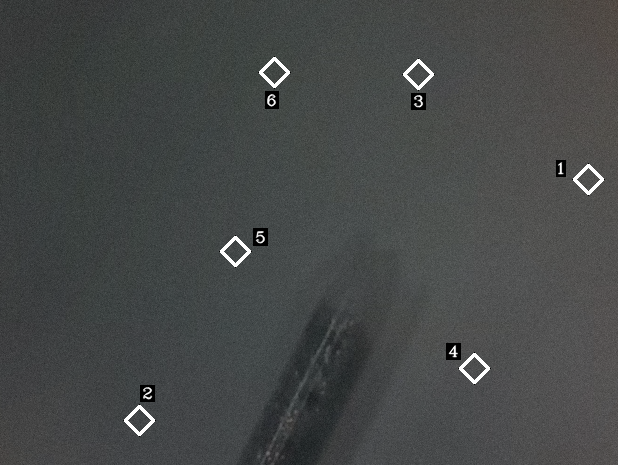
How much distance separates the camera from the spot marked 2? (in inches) The depth of the spot marked 2 is 9.8 inches.
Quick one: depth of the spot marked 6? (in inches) From the lens, the spot marked 6 is about 10.3 inches away.
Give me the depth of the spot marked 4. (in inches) The distance from the camera to the spot marked 4 comes out to 9.8 inches.
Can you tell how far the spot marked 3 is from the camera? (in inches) The spot marked 3 is at a depth of 10.3 inches.
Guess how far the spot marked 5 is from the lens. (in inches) The distance between the lens and the spot marked 5 is 10.0 inches.
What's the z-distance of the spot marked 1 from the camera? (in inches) Along the camera's viewing axis, the spot marked 1 is 10.0 inches out.
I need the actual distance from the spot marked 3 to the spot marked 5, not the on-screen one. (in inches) The Euclidean distance from the spot marked 3 to the spot marked 5 measures 2.3 inches.
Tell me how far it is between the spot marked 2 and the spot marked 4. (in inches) Between the spot marked 2 and the spot marked 4, the distance is 2.9 inches.
